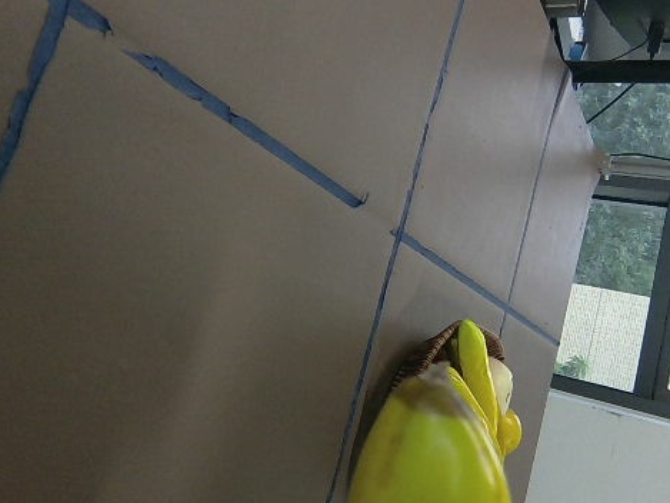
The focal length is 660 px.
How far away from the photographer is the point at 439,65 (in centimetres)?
66.2

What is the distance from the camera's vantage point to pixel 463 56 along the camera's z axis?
70.8cm

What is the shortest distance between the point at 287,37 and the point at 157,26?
11.6cm

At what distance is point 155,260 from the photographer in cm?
39.2

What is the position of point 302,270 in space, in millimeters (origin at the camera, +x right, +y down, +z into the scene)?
(-25, 15, 520)

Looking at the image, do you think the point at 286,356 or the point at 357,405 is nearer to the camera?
the point at 286,356

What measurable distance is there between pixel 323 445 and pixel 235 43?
1.152 feet

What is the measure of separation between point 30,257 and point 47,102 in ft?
0.244

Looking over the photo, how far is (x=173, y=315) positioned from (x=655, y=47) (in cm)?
108.3

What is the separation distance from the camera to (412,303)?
0.699 m

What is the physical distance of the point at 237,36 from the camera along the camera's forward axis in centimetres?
41.7

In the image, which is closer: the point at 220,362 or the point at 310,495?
the point at 220,362

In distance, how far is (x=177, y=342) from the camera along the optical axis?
419 millimetres

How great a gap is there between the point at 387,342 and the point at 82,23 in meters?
0.430

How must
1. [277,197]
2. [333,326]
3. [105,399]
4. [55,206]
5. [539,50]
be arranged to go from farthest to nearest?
1. [539,50]
2. [333,326]
3. [277,197]
4. [105,399]
5. [55,206]

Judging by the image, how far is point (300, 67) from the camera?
0.476m

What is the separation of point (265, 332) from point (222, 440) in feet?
0.265

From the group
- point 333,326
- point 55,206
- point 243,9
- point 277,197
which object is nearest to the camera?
point 55,206

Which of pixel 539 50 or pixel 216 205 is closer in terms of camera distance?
pixel 216 205

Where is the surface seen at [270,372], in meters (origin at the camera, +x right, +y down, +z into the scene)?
(-0.048, 0.091, 0.505)

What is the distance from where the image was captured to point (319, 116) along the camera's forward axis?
1.655ft

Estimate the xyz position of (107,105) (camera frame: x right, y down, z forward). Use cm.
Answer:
(-11.6, -7.5, 34.7)

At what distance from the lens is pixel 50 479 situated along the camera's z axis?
1.169 feet
